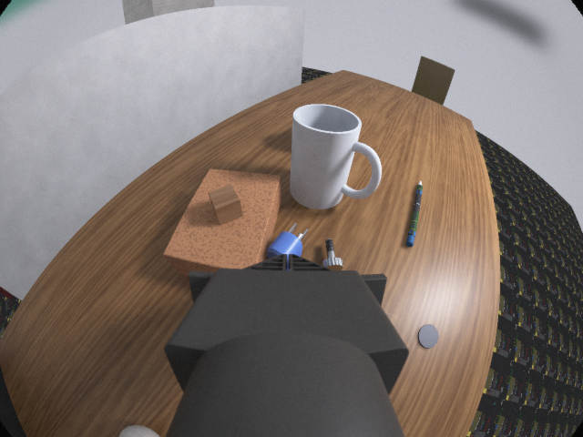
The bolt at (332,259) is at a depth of 20 cm.
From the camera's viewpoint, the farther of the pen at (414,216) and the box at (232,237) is the pen.
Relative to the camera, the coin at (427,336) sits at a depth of 16 cm.
